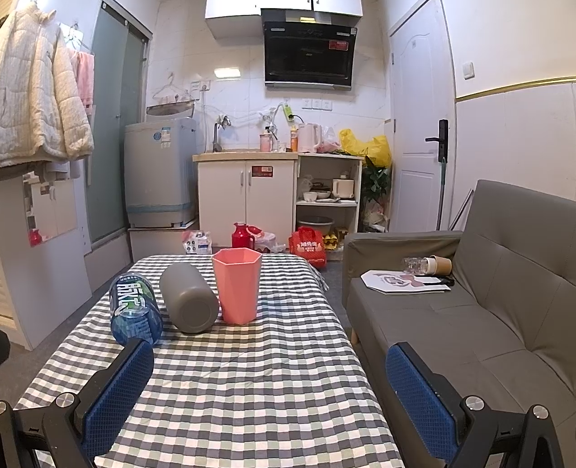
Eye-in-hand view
The depth of the point at 330,192 is 87.7 inches.
Relative to the camera, the point at 419,337 sits at a depth of 26.5 inches.
The point at 273,352 is at a depth of 12.3 inches.
Seen from the camera, the point at 337,419 lies at a depth of 8.4 inches.
The point at 65,196 lies at roughly 45.9 inches from the camera.
Relative to the camera, the point at 194,364 sits at a depth of 11.2 inches.
distance from the point at 330,192 to the point at 419,337 is roughly 65.8 inches
In camera coordinates, the point at 309,410 has a depth of 9.0 inches.
